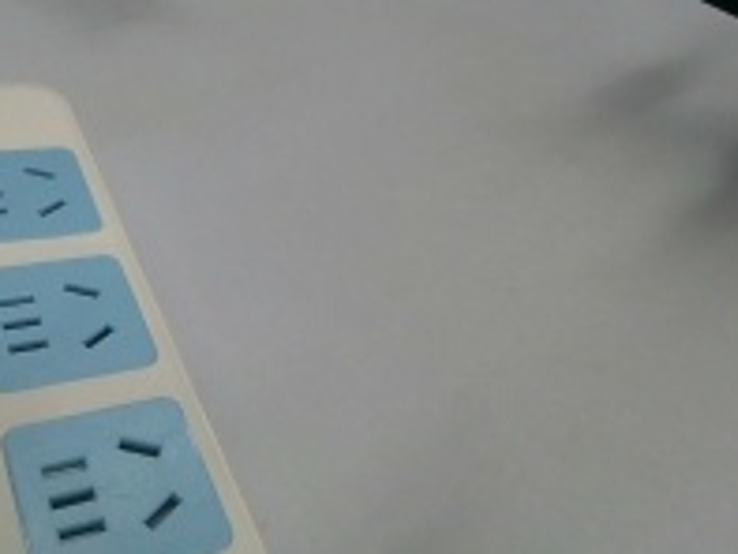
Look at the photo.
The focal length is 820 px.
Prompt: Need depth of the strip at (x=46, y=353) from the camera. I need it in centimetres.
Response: 16

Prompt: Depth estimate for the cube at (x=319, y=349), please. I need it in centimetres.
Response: Can't see any cube.

